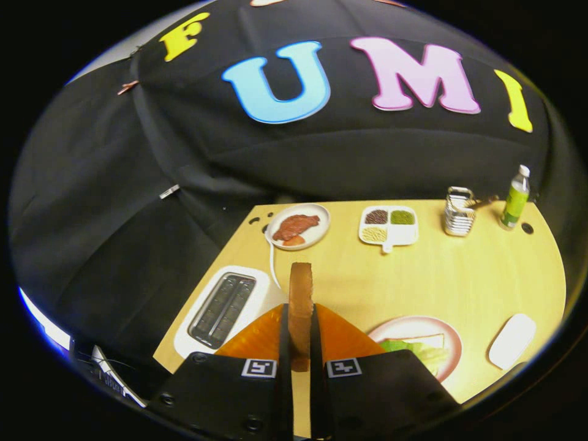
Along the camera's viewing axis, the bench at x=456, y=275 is 31.3 cm out.
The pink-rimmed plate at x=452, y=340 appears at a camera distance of 19.2 cm.
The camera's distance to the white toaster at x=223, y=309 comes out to 25.1 cm.
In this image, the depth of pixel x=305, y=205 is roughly 68.3 cm.
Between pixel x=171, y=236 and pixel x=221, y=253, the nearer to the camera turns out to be pixel x=221, y=253.
